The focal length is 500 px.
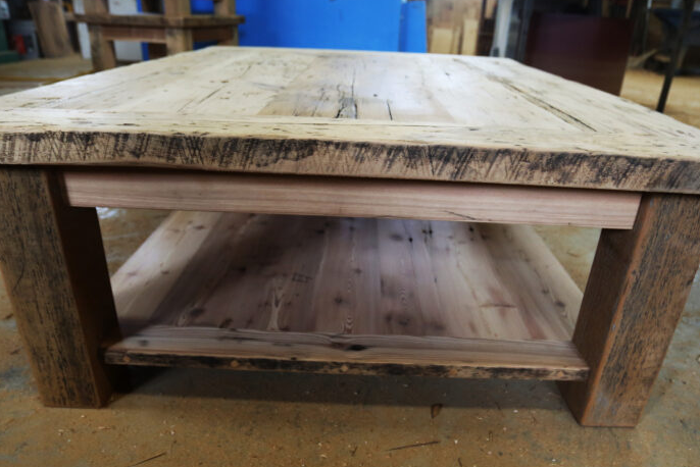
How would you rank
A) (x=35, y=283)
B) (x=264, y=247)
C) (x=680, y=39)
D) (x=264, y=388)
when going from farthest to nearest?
1. (x=680, y=39)
2. (x=264, y=247)
3. (x=264, y=388)
4. (x=35, y=283)

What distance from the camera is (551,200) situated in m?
0.85

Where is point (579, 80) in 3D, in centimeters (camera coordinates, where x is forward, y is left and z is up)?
(430, -198, 132)

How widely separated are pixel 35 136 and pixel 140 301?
1.73ft

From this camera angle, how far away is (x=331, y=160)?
2.56ft

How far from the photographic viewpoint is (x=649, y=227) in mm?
862

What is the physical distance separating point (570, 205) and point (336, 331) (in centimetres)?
54

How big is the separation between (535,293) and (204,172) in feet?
2.91

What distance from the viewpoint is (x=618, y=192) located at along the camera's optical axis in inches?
33.8

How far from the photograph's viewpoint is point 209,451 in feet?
3.30

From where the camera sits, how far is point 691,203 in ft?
2.77

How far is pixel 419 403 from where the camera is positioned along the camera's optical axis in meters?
1.16

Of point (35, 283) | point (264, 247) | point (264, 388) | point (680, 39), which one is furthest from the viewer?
point (680, 39)

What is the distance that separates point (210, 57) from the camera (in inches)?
75.0

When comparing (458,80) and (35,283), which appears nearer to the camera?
(35,283)

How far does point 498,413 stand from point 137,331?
0.82 metres

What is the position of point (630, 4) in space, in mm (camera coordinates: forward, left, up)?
(8778, -4912, 3997)

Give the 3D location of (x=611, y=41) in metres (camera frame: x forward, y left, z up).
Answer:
(4.14, -2.17, 1.59)

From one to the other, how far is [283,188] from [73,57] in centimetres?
771

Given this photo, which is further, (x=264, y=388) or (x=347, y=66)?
(x=347, y=66)

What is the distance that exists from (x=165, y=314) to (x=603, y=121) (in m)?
1.03

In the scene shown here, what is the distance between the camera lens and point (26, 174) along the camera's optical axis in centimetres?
87

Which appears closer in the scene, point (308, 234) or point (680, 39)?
point (308, 234)
